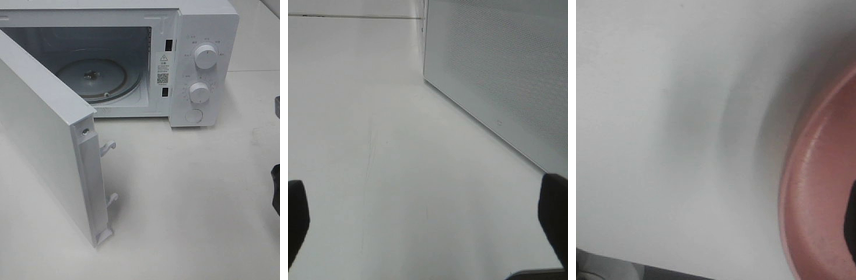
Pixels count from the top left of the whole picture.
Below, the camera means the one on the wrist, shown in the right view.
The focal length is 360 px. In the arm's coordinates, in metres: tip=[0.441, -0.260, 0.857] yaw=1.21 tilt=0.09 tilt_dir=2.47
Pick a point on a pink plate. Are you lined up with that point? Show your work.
Pink plate: pixel (828, 178)
Going straight down, the gripper lands at: (698, 119)
Gap right in the image ≈ 0.080 m
Gap up in the image ≈ -0.035 m
Image right, in the arm's axes = (cos(yaw), sin(yaw)) = (cos(1.21), sin(1.21)) = (0.353, 0.936)
Image up, in the arm's axes = (-sin(yaw), cos(yaw)) = (-0.936, 0.353)
Move = gap right * image right + gap up * image up = 0.080 * (0.353, 0.936) + (-0.035) * (-0.936, 0.353) = (0.061, 0.063) m
New position = tip + move = (0.441, -0.260) + (0.061, 0.063) = (0.502, -0.197) m
Distance to move = sqrt(0.061^2 + 0.063^2) = 0.088 m
Lined up (within 0.02 m)? 0.088 >= 0.02, so no
